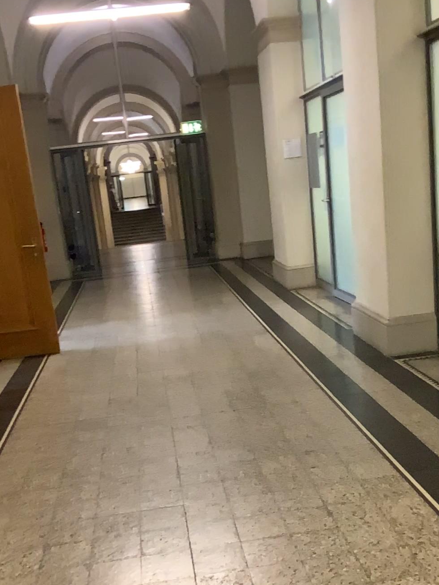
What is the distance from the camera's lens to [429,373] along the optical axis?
4.62m

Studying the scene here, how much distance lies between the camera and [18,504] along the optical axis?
10.9 ft

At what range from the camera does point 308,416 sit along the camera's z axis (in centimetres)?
418

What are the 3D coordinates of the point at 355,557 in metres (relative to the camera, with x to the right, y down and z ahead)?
(0.50, 0.98, 2.60)

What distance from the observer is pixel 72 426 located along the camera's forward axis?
4376 millimetres

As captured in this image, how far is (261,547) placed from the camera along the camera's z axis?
273 cm

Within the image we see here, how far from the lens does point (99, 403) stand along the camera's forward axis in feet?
15.8

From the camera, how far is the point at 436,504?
2944 mm

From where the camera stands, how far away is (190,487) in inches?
132

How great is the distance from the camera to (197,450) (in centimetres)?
382
